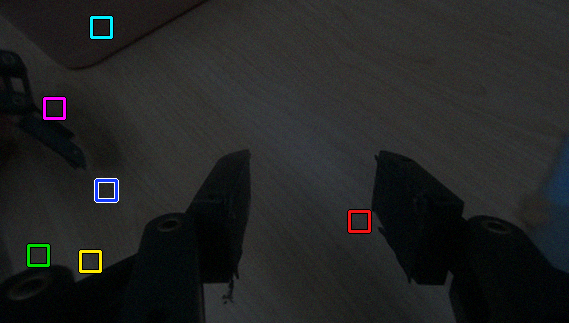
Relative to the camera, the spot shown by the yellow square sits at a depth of 0.170 m.
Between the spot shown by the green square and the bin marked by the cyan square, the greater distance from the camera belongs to the bin marked by the cyan square.
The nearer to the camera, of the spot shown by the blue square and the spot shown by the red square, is the spot shown by the red square.
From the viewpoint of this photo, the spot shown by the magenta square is 0.232 m away.
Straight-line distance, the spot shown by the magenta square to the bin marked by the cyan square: 0.075 m.
